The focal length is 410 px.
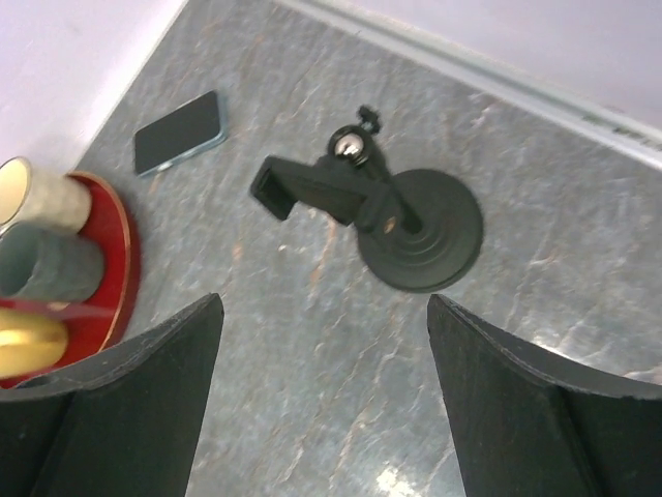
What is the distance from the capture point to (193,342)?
11.9cm

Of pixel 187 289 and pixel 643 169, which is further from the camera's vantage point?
pixel 187 289

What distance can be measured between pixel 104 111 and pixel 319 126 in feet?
1.227

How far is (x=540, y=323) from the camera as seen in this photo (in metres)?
0.310

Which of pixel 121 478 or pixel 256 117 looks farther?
pixel 256 117

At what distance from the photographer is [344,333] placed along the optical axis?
37.2 cm

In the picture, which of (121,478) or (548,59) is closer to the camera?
(121,478)

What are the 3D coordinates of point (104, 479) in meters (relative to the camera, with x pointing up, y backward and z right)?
(-0.042, -0.073, -0.041)

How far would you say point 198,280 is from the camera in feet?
1.495

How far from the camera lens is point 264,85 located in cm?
48.1

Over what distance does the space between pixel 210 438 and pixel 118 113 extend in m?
0.469

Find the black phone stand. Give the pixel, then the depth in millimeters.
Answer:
(409, 228), 346 millimeters

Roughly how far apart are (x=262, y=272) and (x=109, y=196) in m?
0.274

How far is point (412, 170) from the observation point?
36.9 cm

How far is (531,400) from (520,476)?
0.058 feet

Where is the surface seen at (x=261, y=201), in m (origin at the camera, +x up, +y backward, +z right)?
(0.025, -0.211, -0.036)

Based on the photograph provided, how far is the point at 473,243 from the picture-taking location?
0.330 m

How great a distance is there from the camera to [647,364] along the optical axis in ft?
0.914
